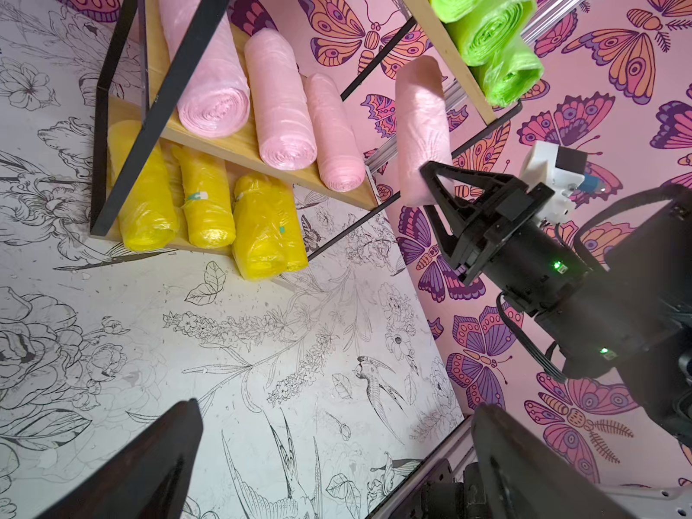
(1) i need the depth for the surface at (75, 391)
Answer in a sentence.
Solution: Relative to the camera, the surface at (75, 391) sits at a depth of 24.4 centimetres.
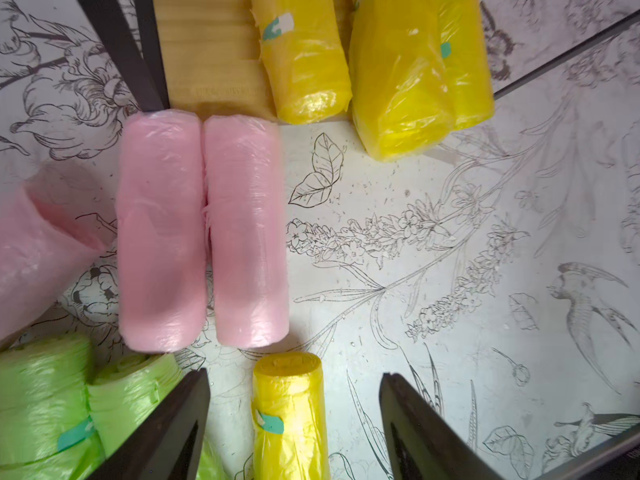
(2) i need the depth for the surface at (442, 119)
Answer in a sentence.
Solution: Relative to the camera, the surface at (442, 119) sits at a depth of 20.1 centimetres.
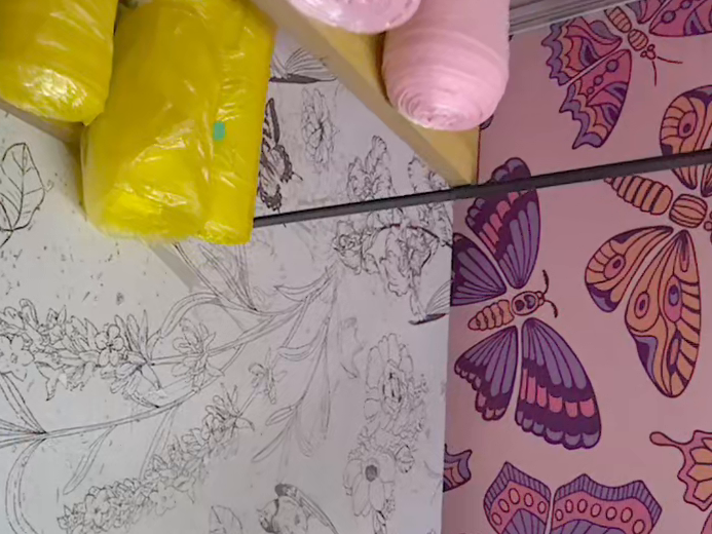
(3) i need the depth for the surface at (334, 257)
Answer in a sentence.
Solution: Relative to the camera, the surface at (334, 257) sits at a depth of 60.1 centimetres.
